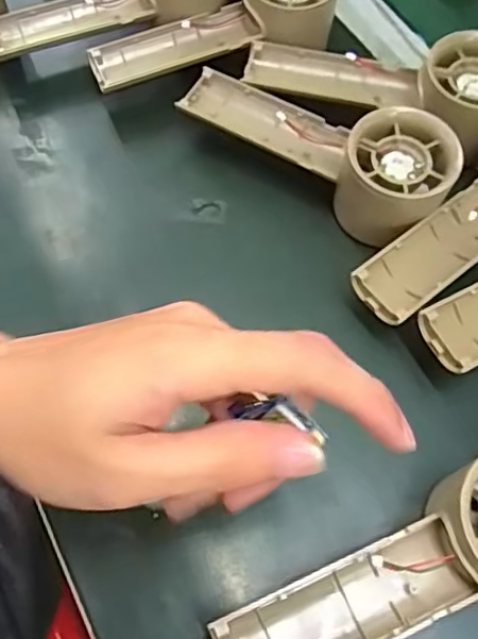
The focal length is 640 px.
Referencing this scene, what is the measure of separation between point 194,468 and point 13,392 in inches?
2.54

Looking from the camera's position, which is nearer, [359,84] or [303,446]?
[303,446]

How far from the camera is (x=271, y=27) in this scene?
37.9 cm

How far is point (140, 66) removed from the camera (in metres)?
0.38

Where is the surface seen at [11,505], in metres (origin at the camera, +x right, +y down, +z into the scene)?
(-0.176, 0.140, 0.494)

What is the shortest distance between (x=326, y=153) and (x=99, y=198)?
137mm

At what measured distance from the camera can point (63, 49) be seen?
0.39 m

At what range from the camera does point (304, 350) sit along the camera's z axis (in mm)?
192

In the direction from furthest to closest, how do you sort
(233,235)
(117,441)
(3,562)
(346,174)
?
(3,562)
(233,235)
(346,174)
(117,441)

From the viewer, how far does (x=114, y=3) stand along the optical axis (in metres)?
0.39

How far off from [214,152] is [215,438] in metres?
0.24

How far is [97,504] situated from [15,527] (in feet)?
1.08

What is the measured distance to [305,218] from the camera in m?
0.37

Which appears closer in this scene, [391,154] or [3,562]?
[391,154]

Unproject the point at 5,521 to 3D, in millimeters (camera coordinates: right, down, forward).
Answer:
(-177, 150, 486)

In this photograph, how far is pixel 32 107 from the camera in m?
0.40

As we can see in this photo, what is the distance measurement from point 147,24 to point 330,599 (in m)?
0.34

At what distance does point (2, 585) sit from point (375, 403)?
0.38 meters

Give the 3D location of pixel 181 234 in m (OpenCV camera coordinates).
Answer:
(-0.034, -0.051, 0.365)

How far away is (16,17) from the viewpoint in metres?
0.39

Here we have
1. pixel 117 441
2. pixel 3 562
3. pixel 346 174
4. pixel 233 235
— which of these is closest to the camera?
pixel 117 441

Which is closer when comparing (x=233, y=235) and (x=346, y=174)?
(x=346, y=174)

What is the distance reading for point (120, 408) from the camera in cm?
18.9
